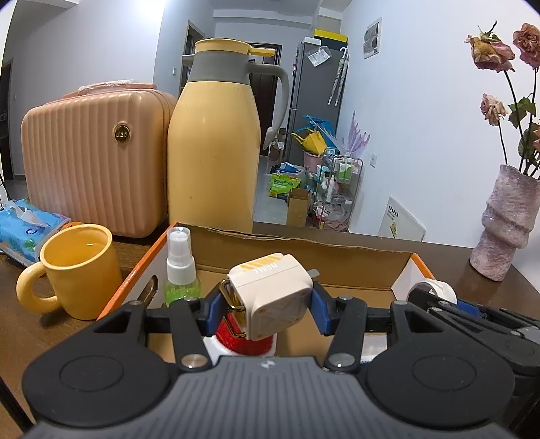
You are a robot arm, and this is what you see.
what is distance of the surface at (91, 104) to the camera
About 259 mm.
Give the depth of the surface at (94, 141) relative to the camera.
About 284 mm.
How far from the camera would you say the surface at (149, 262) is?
About 234 mm.
